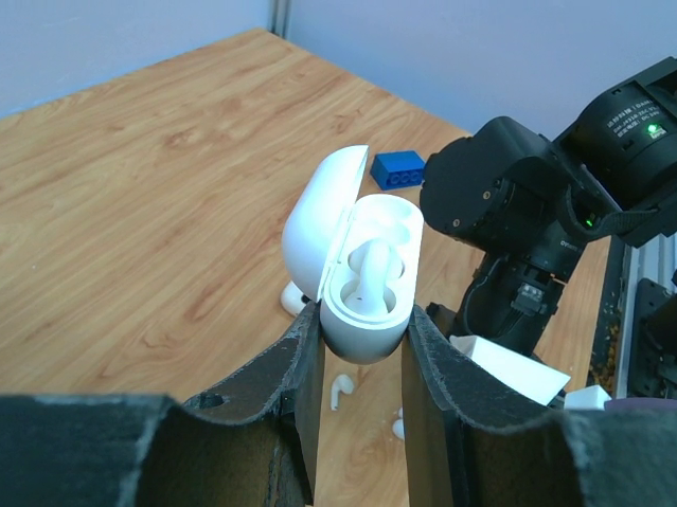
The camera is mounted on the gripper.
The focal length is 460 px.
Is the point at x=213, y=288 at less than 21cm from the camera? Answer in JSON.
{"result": false}

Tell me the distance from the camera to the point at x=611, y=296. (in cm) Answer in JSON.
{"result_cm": 57.1}

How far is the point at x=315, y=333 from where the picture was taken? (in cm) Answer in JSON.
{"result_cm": 11.8}

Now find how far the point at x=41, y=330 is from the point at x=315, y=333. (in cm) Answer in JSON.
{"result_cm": 36.0}

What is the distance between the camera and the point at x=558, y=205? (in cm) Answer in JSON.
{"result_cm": 24.7}

